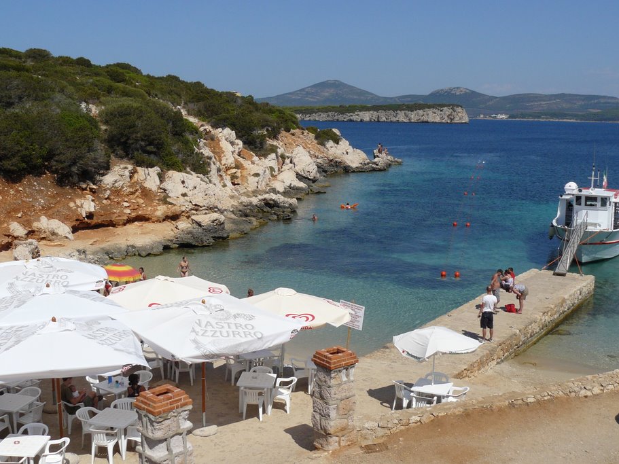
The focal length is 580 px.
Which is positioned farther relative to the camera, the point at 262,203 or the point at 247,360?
the point at 262,203

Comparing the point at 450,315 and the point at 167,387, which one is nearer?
the point at 167,387

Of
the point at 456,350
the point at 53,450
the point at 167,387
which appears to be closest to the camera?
the point at 167,387

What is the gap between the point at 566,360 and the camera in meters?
15.8

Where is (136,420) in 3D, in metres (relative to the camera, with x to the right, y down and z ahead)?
(-2.61, 2.86, 8.77)

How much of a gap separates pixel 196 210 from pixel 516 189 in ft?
109

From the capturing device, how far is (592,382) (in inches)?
446

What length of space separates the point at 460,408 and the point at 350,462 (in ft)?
8.35

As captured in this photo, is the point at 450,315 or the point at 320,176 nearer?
the point at 450,315

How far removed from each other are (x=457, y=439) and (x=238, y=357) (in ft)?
15.1

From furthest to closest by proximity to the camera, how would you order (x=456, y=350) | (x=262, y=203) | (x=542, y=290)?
(x=262, y=203) → (x=542, y=290) → (x=456, y=350)

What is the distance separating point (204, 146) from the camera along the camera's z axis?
38.1 m

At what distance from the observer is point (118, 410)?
9.00 m

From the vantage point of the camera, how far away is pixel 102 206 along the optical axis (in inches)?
1066

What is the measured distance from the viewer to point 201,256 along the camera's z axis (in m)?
25.9

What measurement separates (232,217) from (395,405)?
70.6 ft

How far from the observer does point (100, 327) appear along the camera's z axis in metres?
9.00

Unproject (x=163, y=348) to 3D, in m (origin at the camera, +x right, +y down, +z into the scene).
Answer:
(-2.19, 1.75, 8.70)

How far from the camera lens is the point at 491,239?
1228 inches

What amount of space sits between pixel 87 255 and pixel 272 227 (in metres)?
11.5

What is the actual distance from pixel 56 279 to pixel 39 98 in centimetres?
2481

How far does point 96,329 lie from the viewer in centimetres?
889

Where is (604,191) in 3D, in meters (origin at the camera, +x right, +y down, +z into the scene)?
(13.84, -1.91, 27.37)
